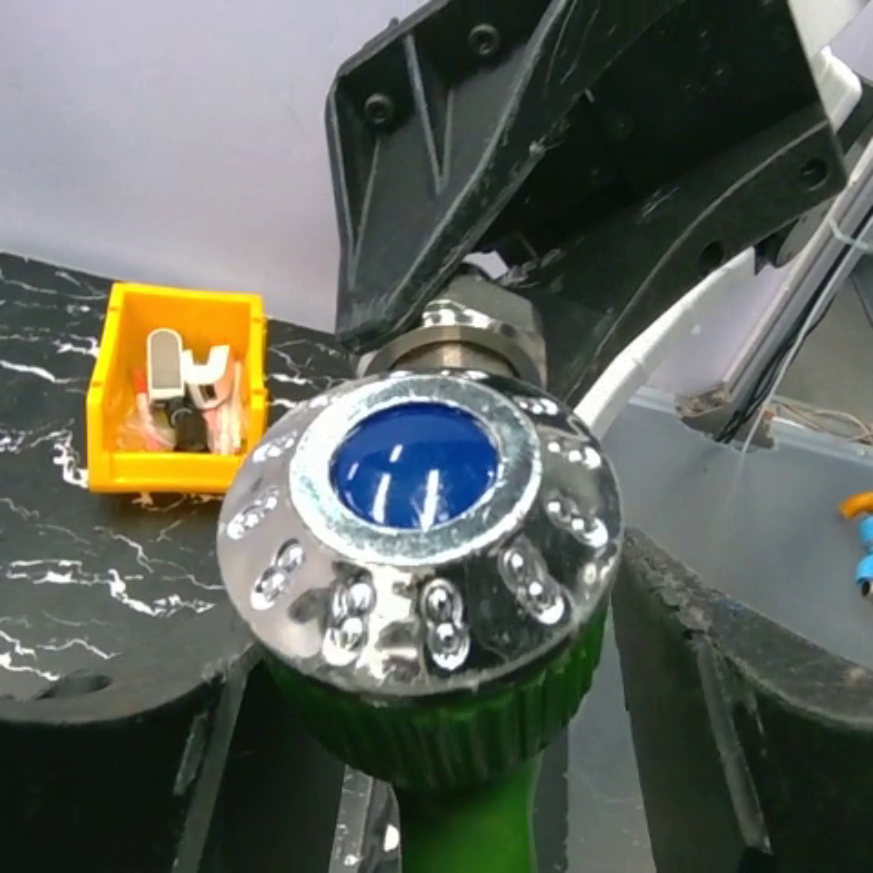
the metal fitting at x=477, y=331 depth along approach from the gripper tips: 0.026 m.
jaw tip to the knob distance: 0.066 m.
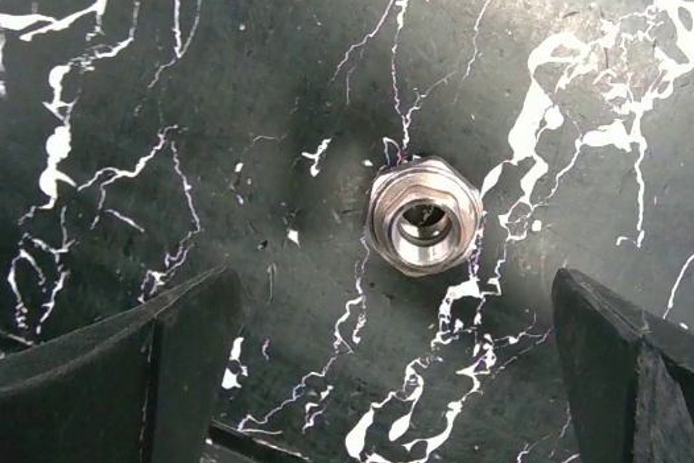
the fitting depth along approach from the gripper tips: 0.044 m.
